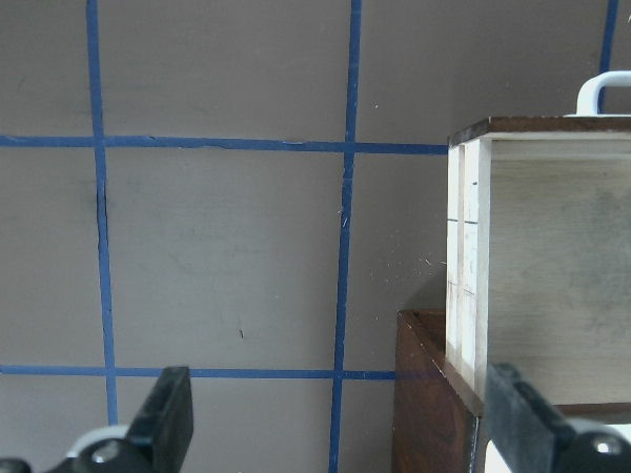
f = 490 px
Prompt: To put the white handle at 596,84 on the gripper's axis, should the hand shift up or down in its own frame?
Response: up

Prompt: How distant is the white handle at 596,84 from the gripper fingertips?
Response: approximately 29.5 centimetres

